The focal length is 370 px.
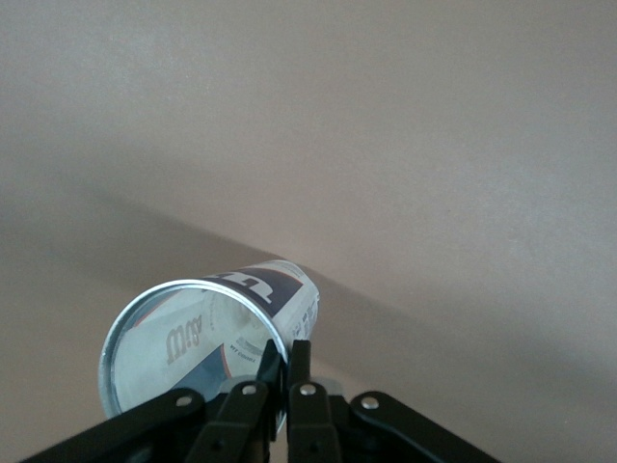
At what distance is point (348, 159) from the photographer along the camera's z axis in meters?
0.328

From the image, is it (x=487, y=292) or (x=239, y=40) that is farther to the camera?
(x=487, y=292)

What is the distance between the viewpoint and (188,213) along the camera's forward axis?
338 millimetres

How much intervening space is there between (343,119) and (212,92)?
116 millimetres

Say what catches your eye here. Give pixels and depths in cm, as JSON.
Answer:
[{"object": "tennis can", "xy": [207, 333], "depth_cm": 22.5}]

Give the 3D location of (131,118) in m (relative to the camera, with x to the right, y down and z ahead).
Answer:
(-0.159, -0.104, 0.329)

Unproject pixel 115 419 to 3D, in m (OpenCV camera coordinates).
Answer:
(-0.054, 0.050, 0.101)

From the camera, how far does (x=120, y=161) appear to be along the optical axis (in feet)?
1.095

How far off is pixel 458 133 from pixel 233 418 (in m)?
0.300

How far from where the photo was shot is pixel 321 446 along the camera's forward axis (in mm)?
87

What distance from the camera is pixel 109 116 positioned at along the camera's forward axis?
0.329 m

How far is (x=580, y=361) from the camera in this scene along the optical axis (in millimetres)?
347

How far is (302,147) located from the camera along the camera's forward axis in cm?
32.8

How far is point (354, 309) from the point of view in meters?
0.346

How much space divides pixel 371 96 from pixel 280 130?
0.276 ft

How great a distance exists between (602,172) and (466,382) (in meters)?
0.224

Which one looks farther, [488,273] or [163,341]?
[488,273]

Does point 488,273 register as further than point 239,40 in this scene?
Yes
